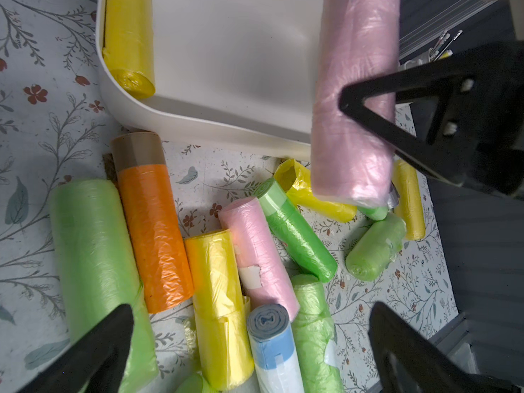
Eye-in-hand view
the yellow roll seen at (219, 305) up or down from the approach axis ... down
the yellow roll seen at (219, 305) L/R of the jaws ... left
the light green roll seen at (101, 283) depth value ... 17 cm
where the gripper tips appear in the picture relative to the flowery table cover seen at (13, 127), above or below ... below
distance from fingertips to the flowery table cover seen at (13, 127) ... 24 cm
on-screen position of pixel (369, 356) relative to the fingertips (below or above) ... below
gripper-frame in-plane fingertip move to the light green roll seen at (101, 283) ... 11 cm left, then 5 cm down
